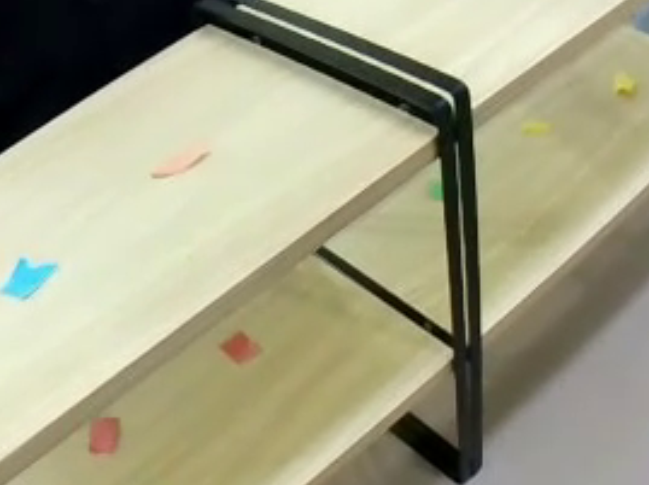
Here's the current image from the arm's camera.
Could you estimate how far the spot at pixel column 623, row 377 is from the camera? 71.7 centimeters
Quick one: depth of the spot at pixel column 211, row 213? 41.5 centimeters
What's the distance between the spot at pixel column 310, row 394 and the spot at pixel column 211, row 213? 18.2 centimeters
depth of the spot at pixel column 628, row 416 68.9 centimeters
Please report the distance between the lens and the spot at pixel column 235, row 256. 39.1 centimeters
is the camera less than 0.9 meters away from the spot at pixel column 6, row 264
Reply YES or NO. YES
